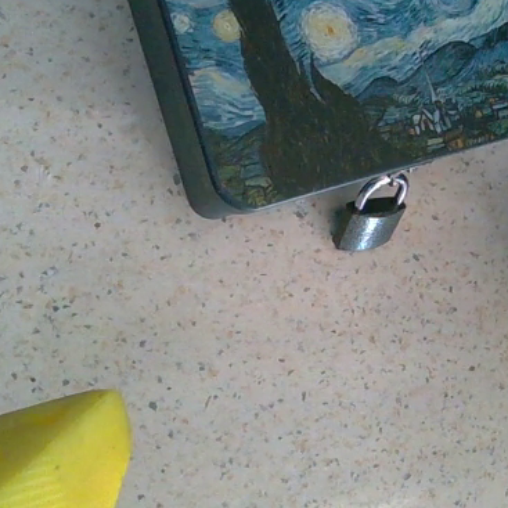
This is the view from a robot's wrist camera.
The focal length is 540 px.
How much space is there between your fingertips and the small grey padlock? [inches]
Around 6.8 in

